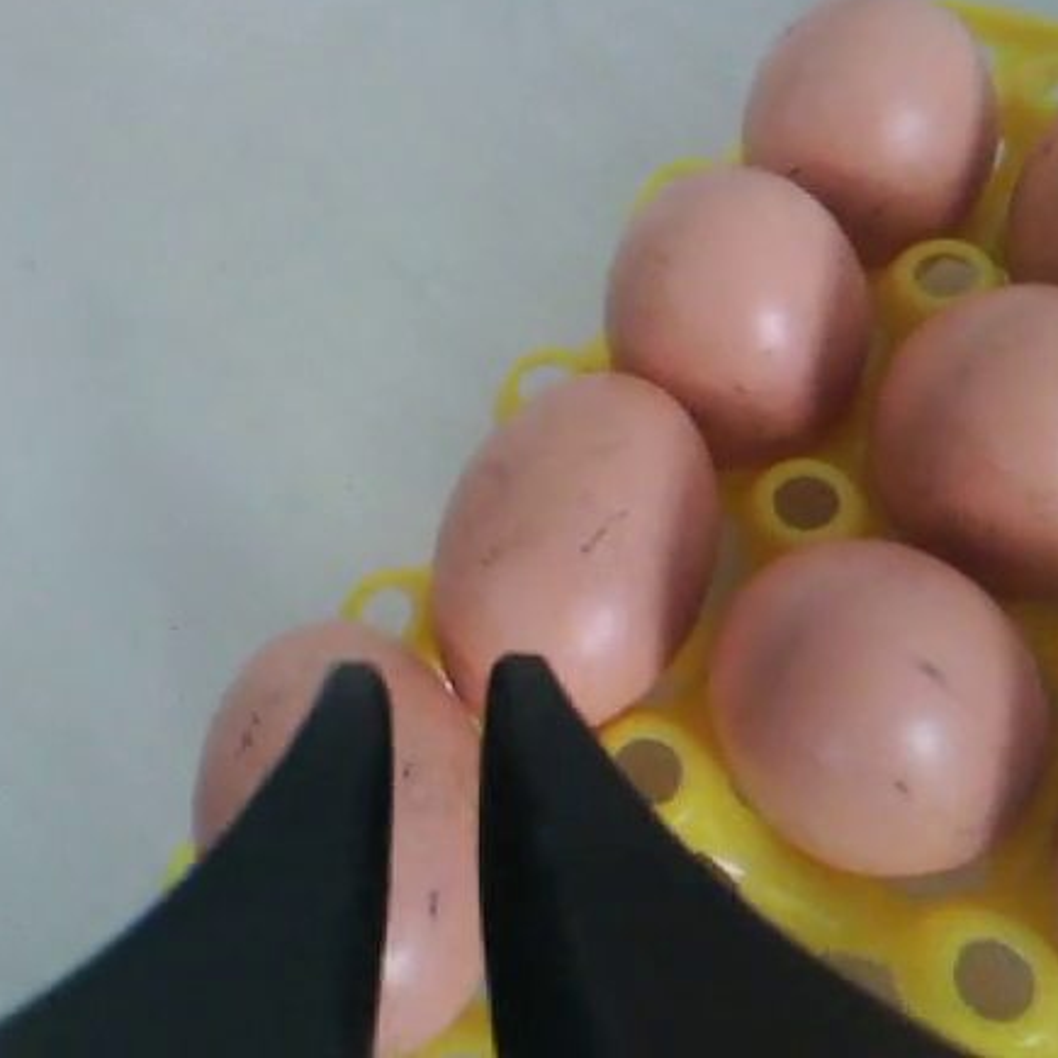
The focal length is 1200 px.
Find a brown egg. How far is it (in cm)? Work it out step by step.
Location: (881, 711)
Edges: (789, 837), (961, 578)
Apparent size = sqrt((961 - 789)**2 + (837 - 578)**2) = 311 px
Physical size ~ 4.2 cm
Depth = focal length * physical size / apparent size = 1200 * 4.2 / 311 = 16.2 cm
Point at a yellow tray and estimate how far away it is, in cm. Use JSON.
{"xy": [957, 947], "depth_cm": 15.8}
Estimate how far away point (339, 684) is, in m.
0.108
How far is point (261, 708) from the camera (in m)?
0.178
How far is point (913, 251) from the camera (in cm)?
20.7
